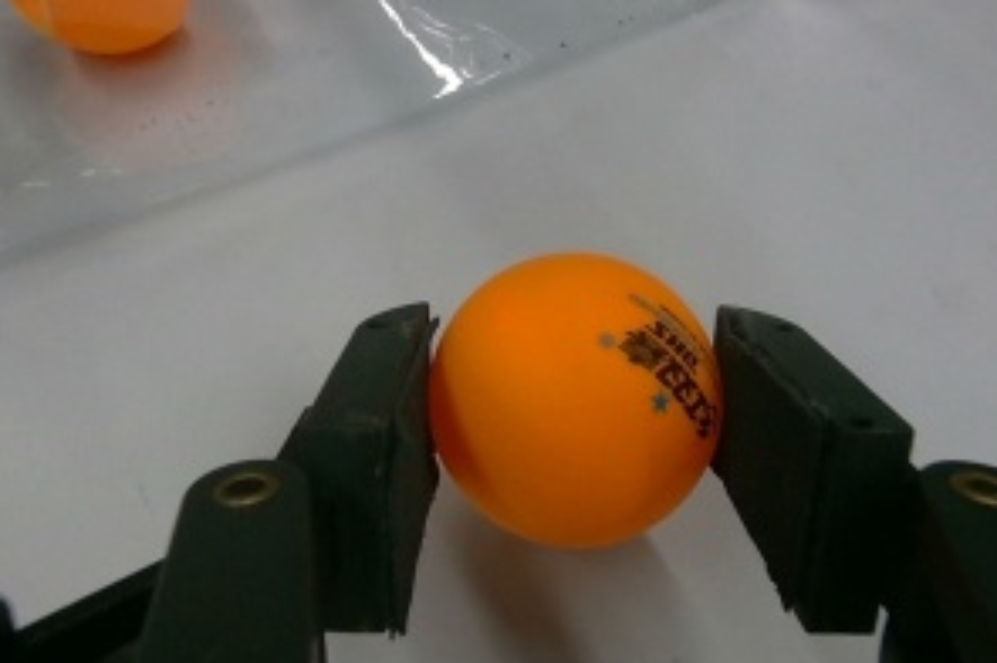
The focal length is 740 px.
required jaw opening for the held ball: 3.4 cm
